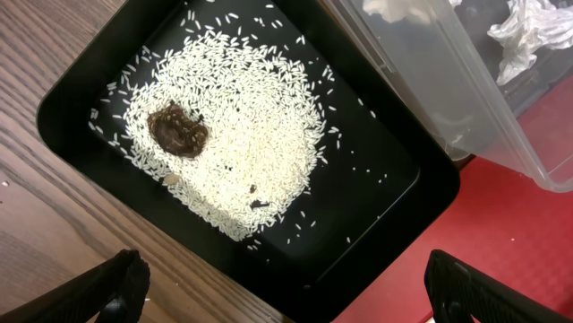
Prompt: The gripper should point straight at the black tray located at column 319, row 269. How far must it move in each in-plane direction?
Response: 3.1 cm to the right and 14.5 cm down

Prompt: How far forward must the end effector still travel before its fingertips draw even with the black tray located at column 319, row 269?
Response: 13.7 cm

